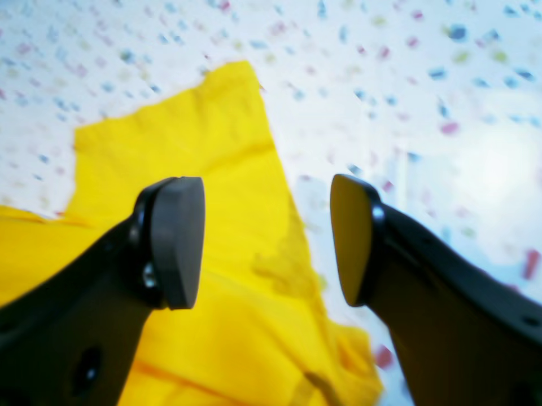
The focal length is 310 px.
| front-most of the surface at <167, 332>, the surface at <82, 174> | The surface at <167, 332>. |
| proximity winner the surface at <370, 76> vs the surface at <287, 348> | The surface at <287, 348>. |
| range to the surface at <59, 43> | 34.0 centimeters. |
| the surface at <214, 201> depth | 26.1 centimeters. |
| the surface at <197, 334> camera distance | 23.3 centimeters. |
